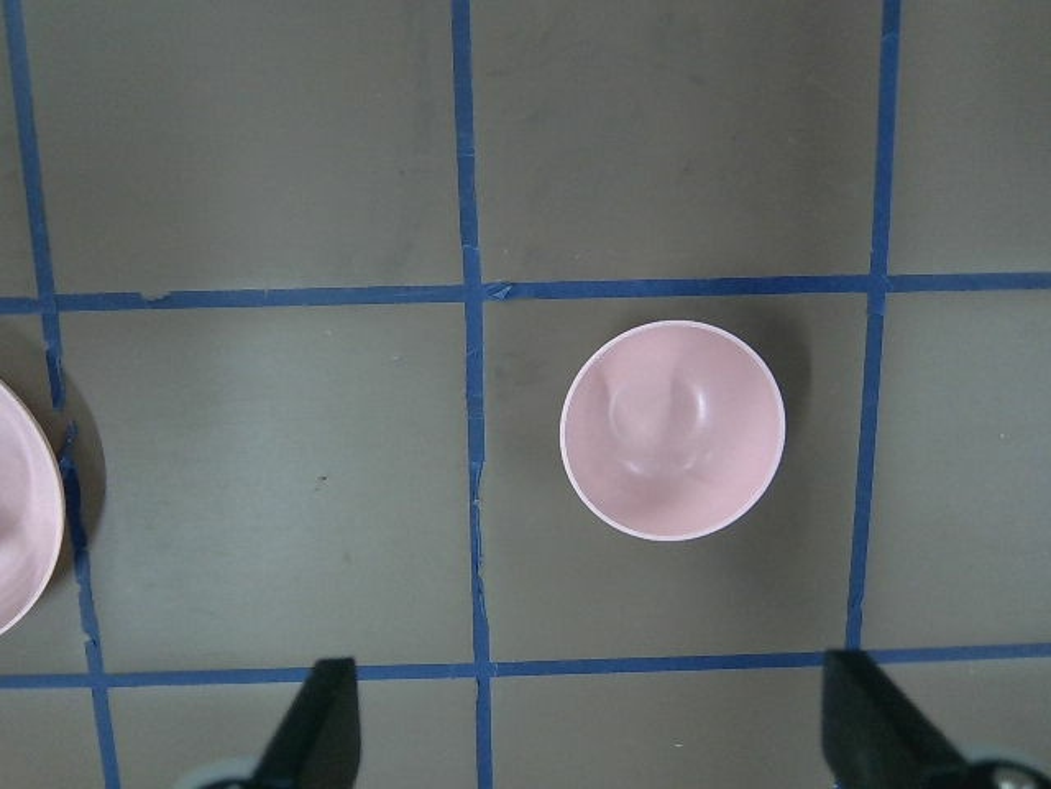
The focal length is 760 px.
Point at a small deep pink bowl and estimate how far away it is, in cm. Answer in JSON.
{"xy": [674, 411], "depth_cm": 45.0}
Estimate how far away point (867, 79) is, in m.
0.420
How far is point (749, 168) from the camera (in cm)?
42.8
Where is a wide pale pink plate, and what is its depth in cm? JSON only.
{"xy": [30, 484], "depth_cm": 44.6}
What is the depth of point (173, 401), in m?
0.446
